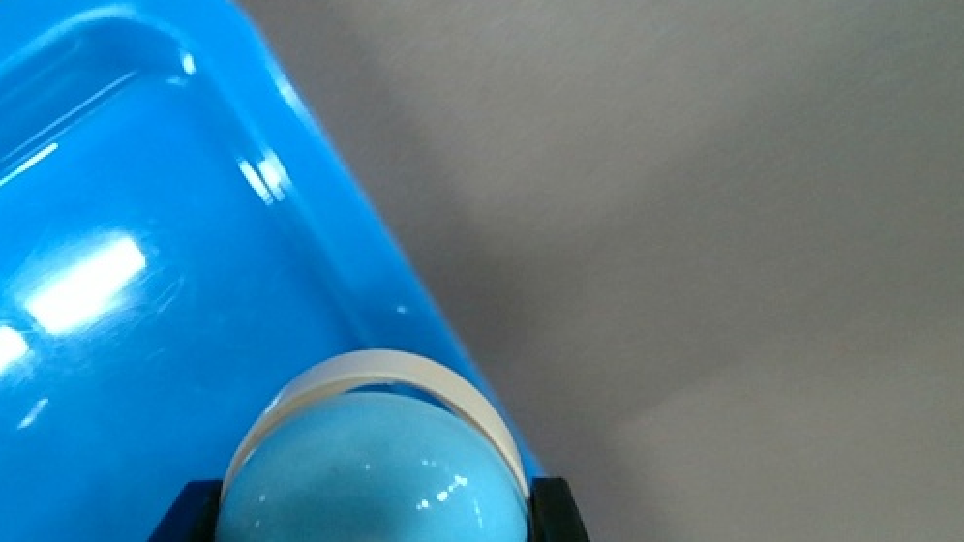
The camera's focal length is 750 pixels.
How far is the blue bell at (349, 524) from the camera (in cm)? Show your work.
Actual span: about 5.5 cm
Opposite edges: (217, 524), (529, 524)
Span in pixels = 529 - 217 = 312 px
Distance from the camera = focal length * actual span / span in pixels = 750 * 5.5 / 312 = 13.2 cm
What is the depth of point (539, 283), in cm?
20.2
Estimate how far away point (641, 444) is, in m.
0.209
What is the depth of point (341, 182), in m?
0.165
